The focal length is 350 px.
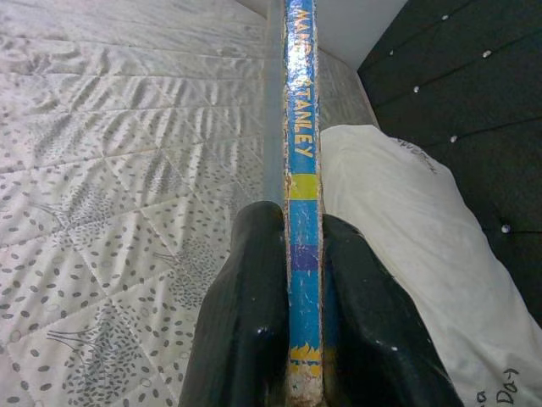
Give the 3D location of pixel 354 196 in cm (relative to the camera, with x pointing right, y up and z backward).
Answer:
(14.7, 1.1, -64.2)

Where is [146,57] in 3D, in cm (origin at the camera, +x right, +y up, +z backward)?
(-27.3, 30.5, -72.4)

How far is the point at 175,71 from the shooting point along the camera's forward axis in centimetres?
74.8

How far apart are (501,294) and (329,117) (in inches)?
25.47

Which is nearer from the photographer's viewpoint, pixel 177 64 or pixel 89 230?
pixel 89 230

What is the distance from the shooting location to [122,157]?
52.3 cm

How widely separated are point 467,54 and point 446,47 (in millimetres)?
96

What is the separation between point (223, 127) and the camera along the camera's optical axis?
0.708 meters

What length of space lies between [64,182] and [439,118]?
88.2 cm

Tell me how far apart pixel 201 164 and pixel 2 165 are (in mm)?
276

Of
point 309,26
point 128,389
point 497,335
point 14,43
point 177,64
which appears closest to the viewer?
point 309,26

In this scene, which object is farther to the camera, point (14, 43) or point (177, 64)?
point (177, 64)

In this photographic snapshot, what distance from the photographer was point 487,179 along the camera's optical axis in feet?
2.456

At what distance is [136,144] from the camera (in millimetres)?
555

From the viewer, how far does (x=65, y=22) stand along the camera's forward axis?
2.168 ft

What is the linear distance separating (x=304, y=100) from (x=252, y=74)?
0.900 metres

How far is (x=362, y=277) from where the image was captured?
64 millimetres

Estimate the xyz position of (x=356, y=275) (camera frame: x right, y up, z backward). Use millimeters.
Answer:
(15, -14, -64)

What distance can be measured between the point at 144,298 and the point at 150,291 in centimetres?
1.1

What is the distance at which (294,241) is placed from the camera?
2.79 inches

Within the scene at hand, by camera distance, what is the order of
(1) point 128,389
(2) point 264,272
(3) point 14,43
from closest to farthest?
(2) point 264,272 → (1) point 128,389 → (3) point 14,43

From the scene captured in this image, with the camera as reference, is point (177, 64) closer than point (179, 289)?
No

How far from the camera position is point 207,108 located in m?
0.723
